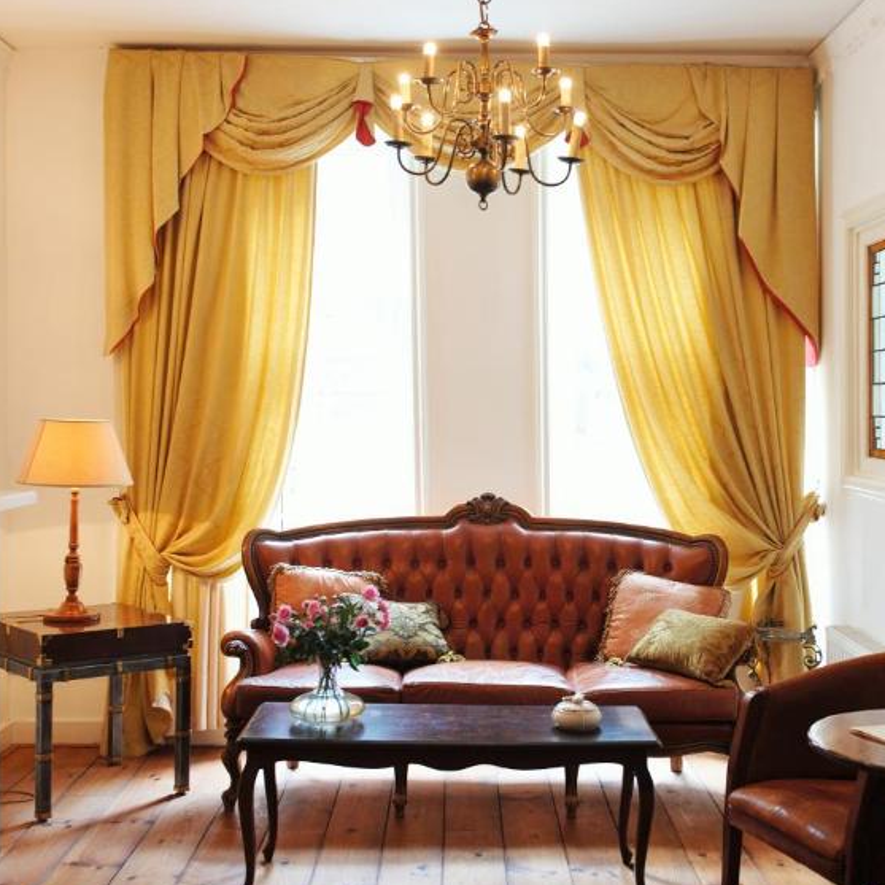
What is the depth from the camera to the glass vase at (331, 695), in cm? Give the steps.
Opposite edges: (290, 704), (364, 704)
Physical span across the line of sight ≈ 23.1 cm
Apparent span = 364 − 290 = 74 px
Focal length ≈ 1330 px
Distance from the camera = focal length × physical span ÷ apparent span = 1330 × 23.1 ÷ 74 = 415.2 cm
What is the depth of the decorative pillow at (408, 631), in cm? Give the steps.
Opposite edges: (365, 653), (452, 653)
Physical span across the line of sight ≈ 35.3 cm
Apparent span = 452 − 365 = 87 px
Distance from the camera = focal length × physical span ÷ apparent span = 1330 × 35.3 ÷ 87 = 539.6 cm
